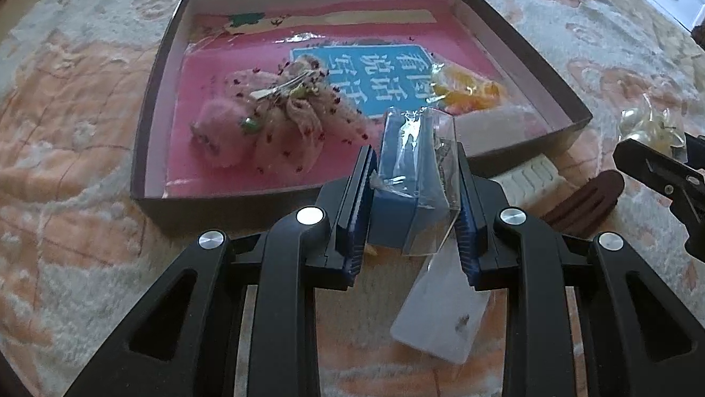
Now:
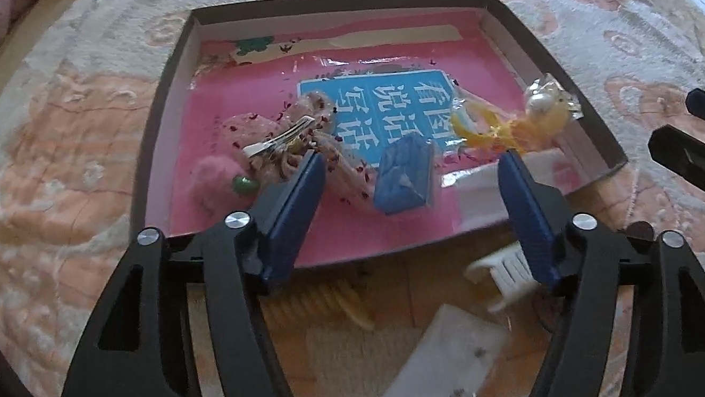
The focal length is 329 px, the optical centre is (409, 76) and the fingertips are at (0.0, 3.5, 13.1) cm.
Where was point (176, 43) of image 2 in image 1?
[175, 11]
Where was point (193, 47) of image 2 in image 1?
[189, 17]
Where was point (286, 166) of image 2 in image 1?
[291, 108]
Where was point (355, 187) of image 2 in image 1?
[356, 128]
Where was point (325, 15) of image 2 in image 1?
out of view
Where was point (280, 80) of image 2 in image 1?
[273, 47]
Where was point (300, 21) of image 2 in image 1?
[290, 0]
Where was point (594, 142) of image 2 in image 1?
[561, 105]
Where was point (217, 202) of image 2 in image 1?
[222, 140]
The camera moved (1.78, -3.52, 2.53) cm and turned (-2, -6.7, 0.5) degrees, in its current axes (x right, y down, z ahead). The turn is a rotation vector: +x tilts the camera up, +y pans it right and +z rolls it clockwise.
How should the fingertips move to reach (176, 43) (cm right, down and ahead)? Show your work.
Match in image 1: (175, 11)
Lens distortion: noticeable, but triangulation still works here
With the camera's turn undone = (175, 11) rotated by (2, 6.7, -0.5) degrees = (227, 6)
Shift in x = 227 − 176 = 51 px
Pixels from centre = 227 − 409 = -182 px
Depth = (focal length × move right − pixels from centre × move ahead) ÷ shift = (329 × 1.78 − (-182) × 2.53) ÷ 51 = (585.62 − (-460.46)) ÷ 51 = 1046.08 ÷ 51 = 20.5 cm
Right of the camera ≈ -17.9 cm
Down from the camera ≈ -2.5 cm
From the fingertips = (right, down, depth) − fingertips = (-17.9, -2.5, 20.5) − (0.0, 3.5, 13.1) = (-17.9, -6.0, 7.4) cm
Between the fingers? no
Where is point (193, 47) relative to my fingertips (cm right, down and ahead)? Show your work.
Match in image 1: (189, 17)
Lens distortion: too large to triangulate
Depth by eye ≈ 24.1 cm
Right of the camera ≈ -18.8 cm
Down from the camera ≈ -2.5 cm
From the fingertips = (right, down, depth) − fingertips = (-18.8, -2.5, 24.1) − (0.0, 3.5, 13.1) = (-18.8, -6.0, 11.0) cm
Between the fingers? no
